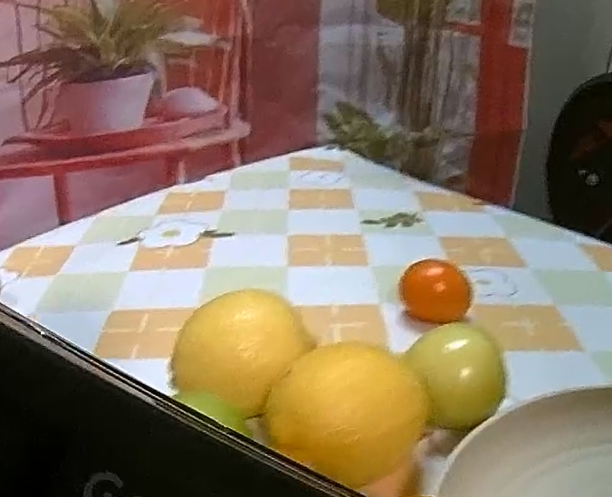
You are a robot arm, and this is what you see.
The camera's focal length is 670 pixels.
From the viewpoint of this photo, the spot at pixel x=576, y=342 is 35.5 cm away.
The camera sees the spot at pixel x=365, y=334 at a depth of 36.9 cm.
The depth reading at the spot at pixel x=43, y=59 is 91.4 cm.
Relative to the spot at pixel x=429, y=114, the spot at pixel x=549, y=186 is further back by 35.4 cm.
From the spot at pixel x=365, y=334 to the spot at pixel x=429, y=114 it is 82.5 cm.
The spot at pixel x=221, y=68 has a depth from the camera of 100.5 cm.
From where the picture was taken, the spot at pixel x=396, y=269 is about 44.5 cm away.
